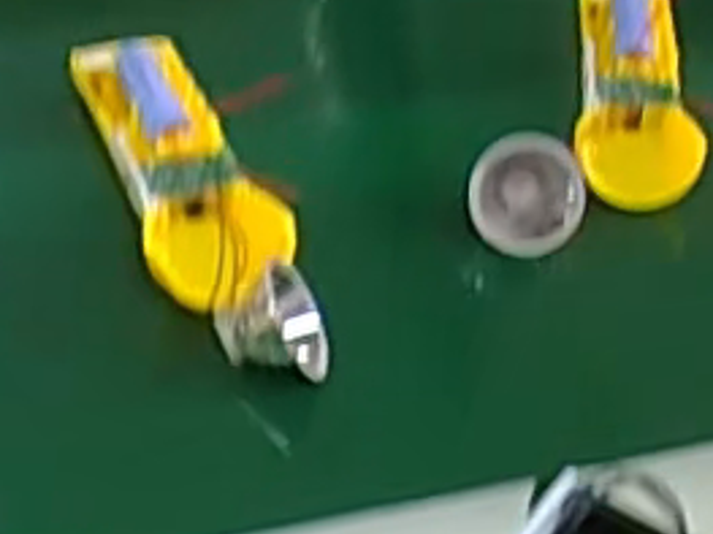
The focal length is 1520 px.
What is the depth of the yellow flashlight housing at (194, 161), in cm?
59.9
